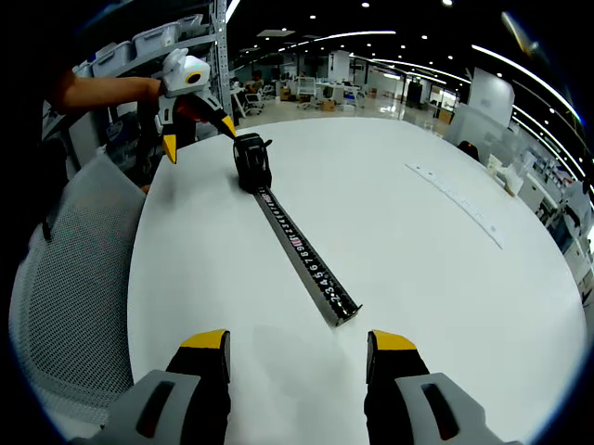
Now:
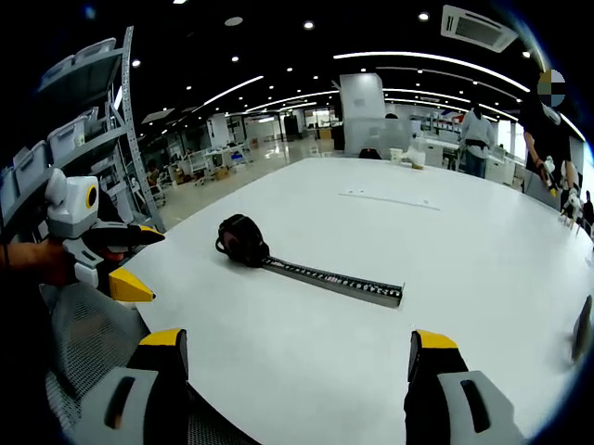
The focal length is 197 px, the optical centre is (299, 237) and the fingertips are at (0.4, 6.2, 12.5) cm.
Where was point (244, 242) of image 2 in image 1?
[244, 161]
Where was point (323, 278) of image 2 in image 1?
[289, 235]
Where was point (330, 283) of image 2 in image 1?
[291, 244]
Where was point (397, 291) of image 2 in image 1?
[348, 308]
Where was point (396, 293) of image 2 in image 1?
[345, 309]
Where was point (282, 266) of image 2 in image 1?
[268, 202]
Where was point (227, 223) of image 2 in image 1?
[238, 139]
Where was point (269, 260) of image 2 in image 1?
[264, 190]
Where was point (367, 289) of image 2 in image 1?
[318, 278]
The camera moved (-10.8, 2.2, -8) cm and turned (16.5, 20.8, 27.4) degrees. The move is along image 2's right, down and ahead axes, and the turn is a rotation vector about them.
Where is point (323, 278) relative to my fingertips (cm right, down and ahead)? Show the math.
Same point in image 1: (289, 235)
Lens distortion: small
With the camera's turn undone = (289, 235) rotated by (-16.5, -20.8, -27.4) degrees = (228, 318)
Disparity in x = 228 - 323 = -95 px
Pixels from centre = 228 - 299 = -71 px
Depth = (focal length · move right - pixels from centre · move ahead) / disparity = (197 · (-10.8) - (-71) · (-8)) / (-95) = (-2127.6 - 568) / (-95) = -2695.6 / (-95) = 28.4 cm
Right of the camera ≈ 3.5 cm
Down from the camera ≈ 6.1 cm
Offset = (right, down, depth) - fingertips = (3.5, 6.1, 28.4) - (0.4, 6.2, 12.5) = (3.1, -0.1, 15.9) cm
Between the fingers? no
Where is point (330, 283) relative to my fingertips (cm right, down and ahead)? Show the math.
Same point in image 1: (291, 244)
Lens distortion: small
With the camera's turn undone = (291, 244) rotated by (-16.5, -20.8, -27.4) degrees = (234, 327)
Disparity in x = 234 - 330 = -96 px
Pixels from centre = 234 - 299 = -65 px
Depth = (focal length · move right - pixels from centre · move ahead) / disparity = (197 · (-10.8) - (-65) · (-8)) / (-96) = (-2127.6 - 520) / (-96) = -2647.6 / (-96) = 27.6 cm
Right of the camera ≈ 4.5 cm
Down from the camera ≈ 6.6 cm
Offset = (right, down, depth) - fingertips = (4.5, 6.6, 27.6) - (0.4, 6.2, 12.5) = (4.1, 0.4, 15.1) cm
Between the fingers? no
